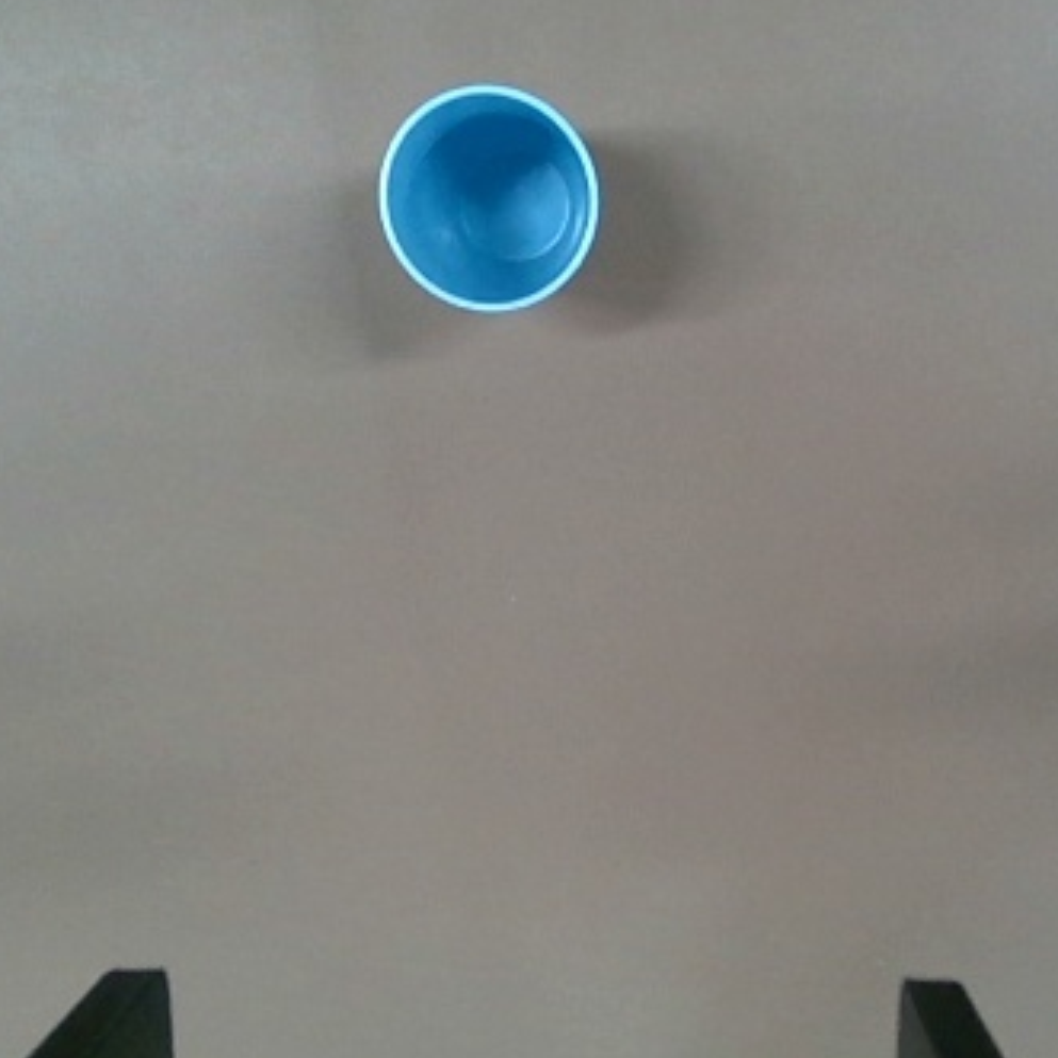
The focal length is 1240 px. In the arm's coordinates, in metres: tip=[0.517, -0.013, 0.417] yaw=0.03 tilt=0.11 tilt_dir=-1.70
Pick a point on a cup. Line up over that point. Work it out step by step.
Cup: pixel (487, 180)
Where the gripper would land: (611, 478)
Offset right in the picture: about -0.052 m
Offset up in the picture: about 0.133 m
Picture right, in the arm's axes = (cos(yaw), sin(yaw)) = (cos(0.03), sin(0.03)) = (1.000, 0.030)
Picture up, in the arm's axes = (-sin(yaw), cos(yaw)) = (-0.030, 1.000)
Move = offset right * picture right + offset up * picture up = -0.052 * (1.000, 0.030) + 0.133 * (-0.030, 1.000) = (-0.056, 0.131) m
Goal = tip + move = (0.517, -0.013) + (-0.056, 0.131) = (0.461, 0.118) m
Distance to move = sqrt((-0.056)^2 + 0.131^2) = 0.142 m
Lined up before moving (within 0.02 m)? 0.142 >= 0.02, so no
